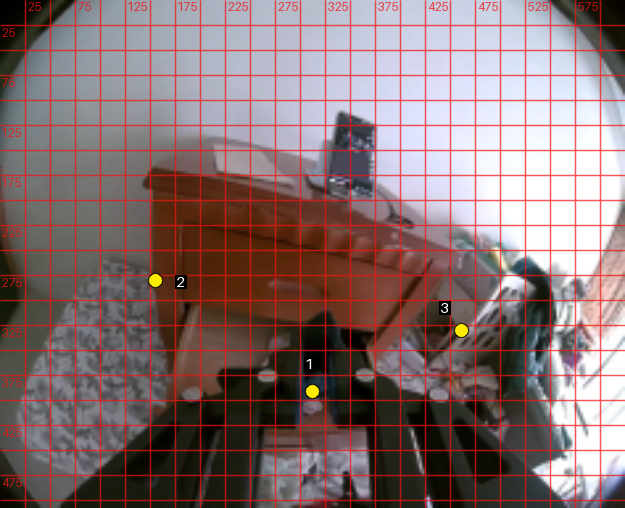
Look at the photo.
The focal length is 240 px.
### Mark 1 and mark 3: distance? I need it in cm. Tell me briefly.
Estimated: 86.8 cm.

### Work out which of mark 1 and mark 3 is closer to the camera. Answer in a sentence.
It looks like mark 1 is nearer.

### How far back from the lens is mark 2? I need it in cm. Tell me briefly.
About 31.7 cm from the camera.

